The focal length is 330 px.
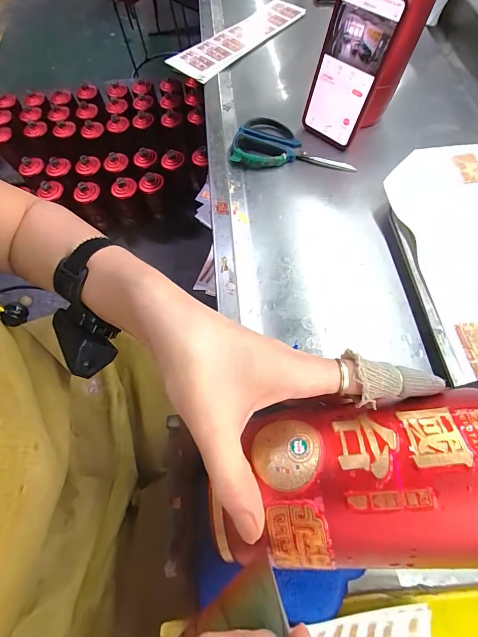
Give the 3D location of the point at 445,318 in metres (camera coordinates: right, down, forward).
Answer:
(0.207, -0.003, 0.333)

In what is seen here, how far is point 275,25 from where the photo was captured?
1.832ft

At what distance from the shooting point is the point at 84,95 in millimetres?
1157

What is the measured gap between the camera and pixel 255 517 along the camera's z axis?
0.179 meters

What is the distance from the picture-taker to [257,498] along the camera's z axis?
0.591ft

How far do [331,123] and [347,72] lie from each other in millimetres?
62

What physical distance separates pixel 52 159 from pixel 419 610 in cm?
125.2

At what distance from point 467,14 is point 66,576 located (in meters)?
0.951

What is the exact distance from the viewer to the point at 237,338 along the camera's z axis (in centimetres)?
18.7

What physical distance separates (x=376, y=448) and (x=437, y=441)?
0.097 feet

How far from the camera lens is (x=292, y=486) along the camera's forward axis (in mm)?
186

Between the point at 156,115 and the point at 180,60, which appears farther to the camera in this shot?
the point at 156,115

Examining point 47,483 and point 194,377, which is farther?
point 47,483

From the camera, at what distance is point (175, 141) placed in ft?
3.512

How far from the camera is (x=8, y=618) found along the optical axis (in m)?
0.173

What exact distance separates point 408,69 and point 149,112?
0.882 metres

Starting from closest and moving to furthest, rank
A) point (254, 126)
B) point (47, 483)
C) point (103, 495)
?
point (47, 483) → point (103, 495) → point (254, 126)

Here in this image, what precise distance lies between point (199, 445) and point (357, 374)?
92mm

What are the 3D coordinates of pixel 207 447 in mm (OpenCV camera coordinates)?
(-15, 62, 174)

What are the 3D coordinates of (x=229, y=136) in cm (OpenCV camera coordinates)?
(-1.5, -29.2, 49.2)

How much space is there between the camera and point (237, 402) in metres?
0.181

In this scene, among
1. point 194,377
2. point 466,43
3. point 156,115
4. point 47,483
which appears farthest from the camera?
point 156,115

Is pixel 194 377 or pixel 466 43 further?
pixel 466 43
